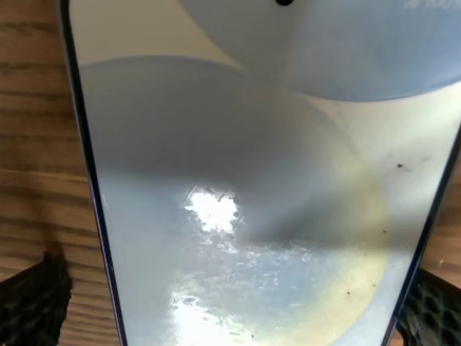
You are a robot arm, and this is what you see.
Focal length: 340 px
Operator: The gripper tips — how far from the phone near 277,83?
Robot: About 56 mm
